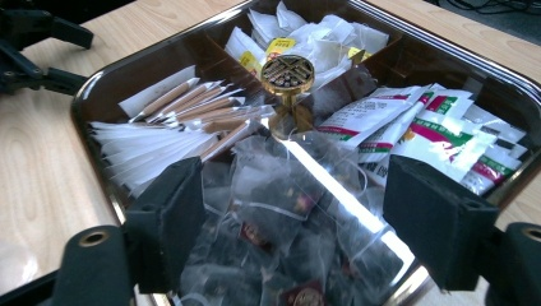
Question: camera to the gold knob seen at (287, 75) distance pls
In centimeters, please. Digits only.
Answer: 16.7

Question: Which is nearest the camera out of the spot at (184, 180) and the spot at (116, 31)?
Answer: spot at (184, 180)

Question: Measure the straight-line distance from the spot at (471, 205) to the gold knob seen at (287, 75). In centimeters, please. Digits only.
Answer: 12.2

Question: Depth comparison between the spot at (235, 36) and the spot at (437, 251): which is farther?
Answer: spot at (235, 36)

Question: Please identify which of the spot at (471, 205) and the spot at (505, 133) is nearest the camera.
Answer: spot at (471, 205)

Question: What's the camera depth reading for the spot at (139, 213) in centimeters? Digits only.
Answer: 6.6

